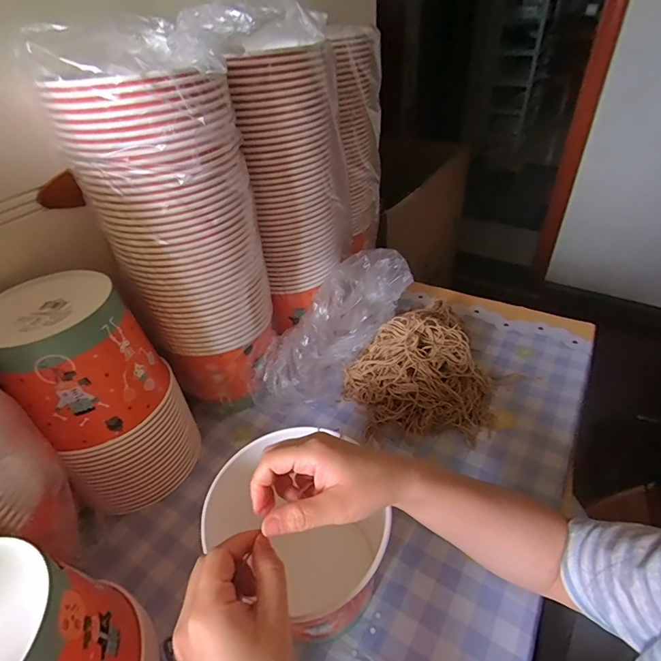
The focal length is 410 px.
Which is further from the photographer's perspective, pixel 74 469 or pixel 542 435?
pixel 542 435

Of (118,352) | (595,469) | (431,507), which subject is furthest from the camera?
(595,469)

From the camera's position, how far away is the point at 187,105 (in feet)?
1.179

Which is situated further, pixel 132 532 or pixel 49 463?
pixel 132 532

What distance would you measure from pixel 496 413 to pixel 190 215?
18.71 inches

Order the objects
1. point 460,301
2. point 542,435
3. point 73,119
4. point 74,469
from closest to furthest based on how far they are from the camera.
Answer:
point 73,119 < point 74,469 < point 542,435 < point 460,301

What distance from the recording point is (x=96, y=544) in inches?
18.46

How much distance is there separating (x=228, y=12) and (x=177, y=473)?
1.633 ft

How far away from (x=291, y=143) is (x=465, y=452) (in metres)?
0.452

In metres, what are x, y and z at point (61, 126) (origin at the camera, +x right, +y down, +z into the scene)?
(-0.242, -0.183, 0.370)

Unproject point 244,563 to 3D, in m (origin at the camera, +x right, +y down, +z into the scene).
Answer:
(-0.058, 0.158, 0.278)

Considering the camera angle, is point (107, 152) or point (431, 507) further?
point (107, 152)

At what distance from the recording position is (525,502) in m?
0.370

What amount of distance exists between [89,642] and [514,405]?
55.3cm

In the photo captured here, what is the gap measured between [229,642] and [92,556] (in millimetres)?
321

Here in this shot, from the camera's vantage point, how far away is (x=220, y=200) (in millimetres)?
424

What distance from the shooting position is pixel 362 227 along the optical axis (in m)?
0.756

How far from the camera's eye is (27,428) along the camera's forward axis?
36.8 cm

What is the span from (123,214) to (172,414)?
0.844 feet

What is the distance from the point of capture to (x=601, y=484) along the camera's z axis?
1986 millimetres

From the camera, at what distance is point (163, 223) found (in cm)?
41.0

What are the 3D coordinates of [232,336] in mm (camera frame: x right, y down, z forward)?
(-124, 7, 520)

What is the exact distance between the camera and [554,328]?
740 millimetres
